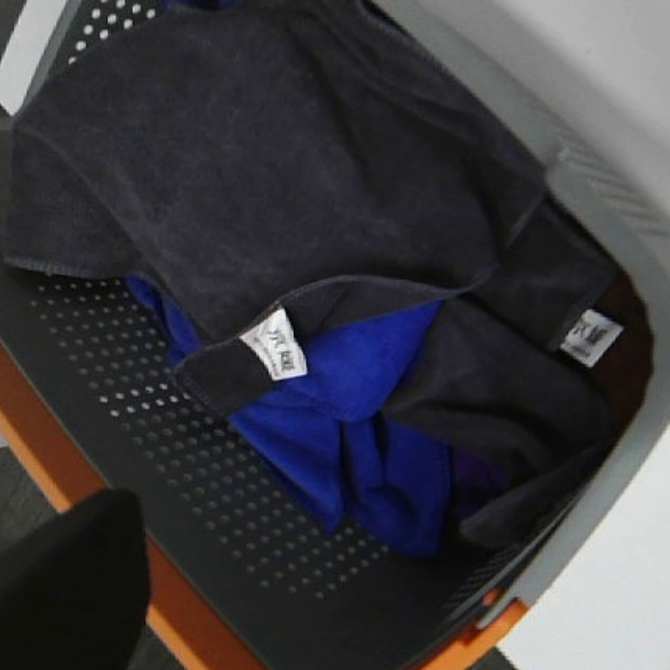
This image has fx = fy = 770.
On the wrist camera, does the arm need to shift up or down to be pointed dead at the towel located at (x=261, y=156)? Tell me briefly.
Up.
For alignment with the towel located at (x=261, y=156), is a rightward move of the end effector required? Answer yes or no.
no
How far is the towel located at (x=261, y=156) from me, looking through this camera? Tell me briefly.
Maybe 385 millimeters.
